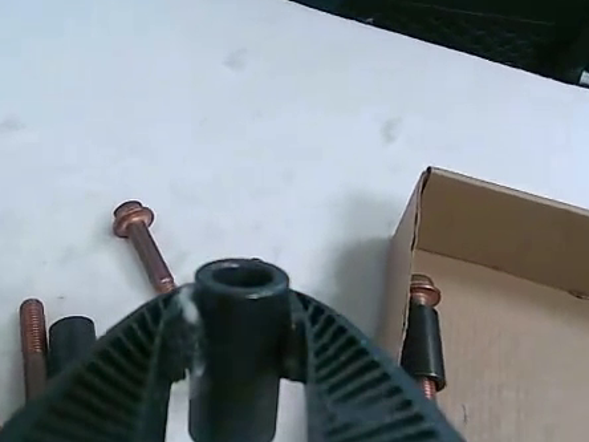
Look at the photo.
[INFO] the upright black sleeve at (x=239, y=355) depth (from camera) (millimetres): 115
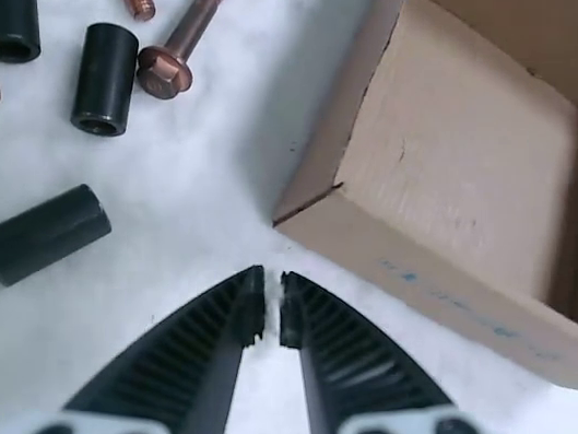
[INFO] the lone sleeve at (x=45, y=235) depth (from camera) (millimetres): 144
